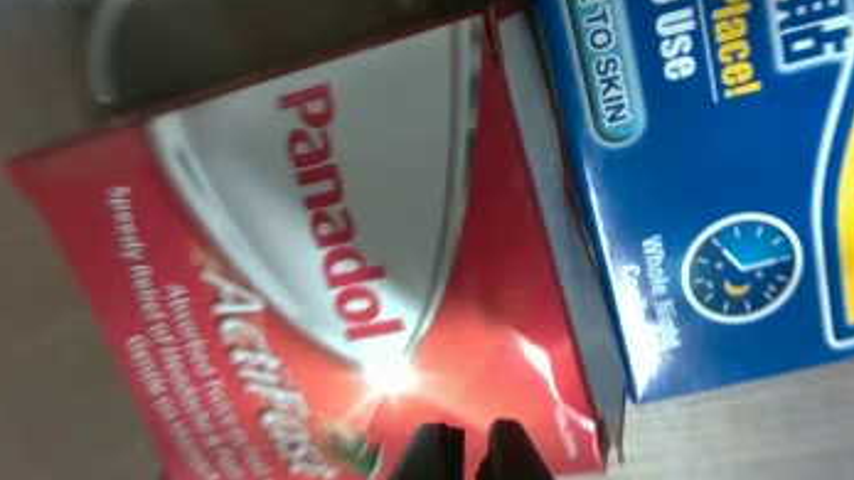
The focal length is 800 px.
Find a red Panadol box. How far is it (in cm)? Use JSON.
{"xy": [316, 230], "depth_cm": 11.5}
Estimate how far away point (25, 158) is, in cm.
12.6
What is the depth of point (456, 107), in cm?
10.8
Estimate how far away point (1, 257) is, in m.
0.172
